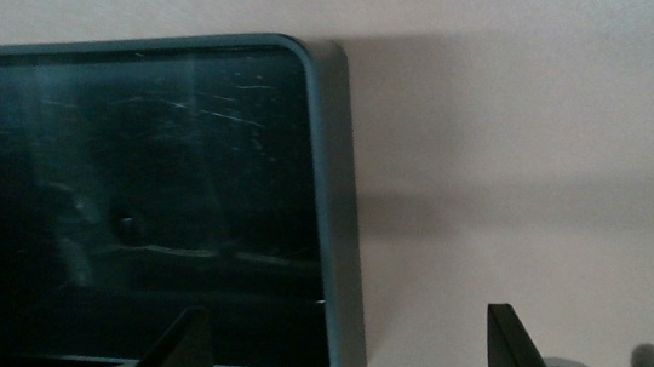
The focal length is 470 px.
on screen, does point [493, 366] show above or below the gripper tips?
below
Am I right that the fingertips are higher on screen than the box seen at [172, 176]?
no
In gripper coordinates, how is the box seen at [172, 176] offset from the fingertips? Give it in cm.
left: 11 cm, up: 3 cm, forward: 12 cm
